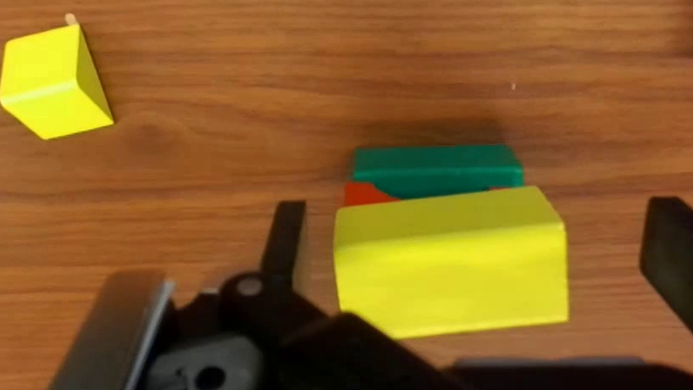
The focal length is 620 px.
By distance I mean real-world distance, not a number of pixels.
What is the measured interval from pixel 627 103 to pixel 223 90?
15.6 centimetres

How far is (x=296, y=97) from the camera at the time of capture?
0.239m

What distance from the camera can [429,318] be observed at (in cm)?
17.8

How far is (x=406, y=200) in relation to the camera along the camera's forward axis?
0.193 m

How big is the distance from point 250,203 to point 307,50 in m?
0.067

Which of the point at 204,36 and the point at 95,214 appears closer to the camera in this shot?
the point at 204,36

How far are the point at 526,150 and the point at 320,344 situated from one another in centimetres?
17.2

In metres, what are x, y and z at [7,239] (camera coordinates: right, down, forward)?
(-0.141, 0.018, 0.267)

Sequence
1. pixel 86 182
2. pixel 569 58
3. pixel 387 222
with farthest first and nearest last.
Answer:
pixel 86 182 > pixel 569 58 > pixel 387 222

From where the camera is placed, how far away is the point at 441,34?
0.228 metres

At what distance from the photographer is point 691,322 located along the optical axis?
136mm

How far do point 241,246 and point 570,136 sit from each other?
14.0cm

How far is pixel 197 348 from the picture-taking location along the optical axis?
113 millimetres

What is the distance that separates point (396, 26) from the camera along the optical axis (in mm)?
228

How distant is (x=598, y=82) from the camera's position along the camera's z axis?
23.1 cm

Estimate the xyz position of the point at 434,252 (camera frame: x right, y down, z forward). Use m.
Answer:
(0.024, 0.016, 0.171)

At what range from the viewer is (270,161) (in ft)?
0.817

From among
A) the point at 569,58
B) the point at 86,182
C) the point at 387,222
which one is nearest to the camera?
the point at 387,222

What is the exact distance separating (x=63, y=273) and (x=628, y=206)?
236 millimetres

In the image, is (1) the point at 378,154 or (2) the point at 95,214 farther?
(2) the point at 95,214

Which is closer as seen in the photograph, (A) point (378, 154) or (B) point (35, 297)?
(A) point (378, 154)

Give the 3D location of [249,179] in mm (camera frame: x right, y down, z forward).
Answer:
(-39, -7, 252)

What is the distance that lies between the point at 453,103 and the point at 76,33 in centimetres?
14.3
